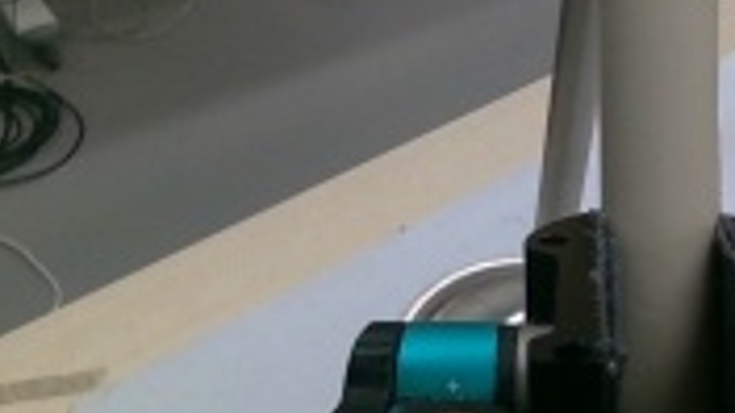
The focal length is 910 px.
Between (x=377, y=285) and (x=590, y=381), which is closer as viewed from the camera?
(x=590, y=381)

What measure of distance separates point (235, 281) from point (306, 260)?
38 mm

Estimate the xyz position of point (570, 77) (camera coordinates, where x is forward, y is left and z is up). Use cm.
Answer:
(31.6, -7.2, 4.6)

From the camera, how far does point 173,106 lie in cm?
166.8

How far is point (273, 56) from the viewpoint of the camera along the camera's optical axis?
1.765 meters

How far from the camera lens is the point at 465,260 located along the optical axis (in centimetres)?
50.5

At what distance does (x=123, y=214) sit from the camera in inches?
58.71

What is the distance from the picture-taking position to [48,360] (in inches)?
19.23

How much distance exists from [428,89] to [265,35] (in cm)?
33.6

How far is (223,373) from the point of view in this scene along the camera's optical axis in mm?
462

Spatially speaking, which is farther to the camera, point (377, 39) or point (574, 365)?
point (377, 39)

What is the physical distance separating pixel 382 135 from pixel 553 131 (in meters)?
1.271

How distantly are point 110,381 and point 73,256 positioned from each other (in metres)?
0.999

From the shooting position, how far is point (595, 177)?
21.40 inches

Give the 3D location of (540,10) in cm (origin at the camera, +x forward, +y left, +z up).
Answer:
(185.9, -35.9, 40.5)

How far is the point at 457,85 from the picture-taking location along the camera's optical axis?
5.549ft

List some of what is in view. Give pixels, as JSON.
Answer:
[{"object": "pale wooden handle", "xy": [661, 64]}]

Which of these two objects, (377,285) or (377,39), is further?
(377,39)
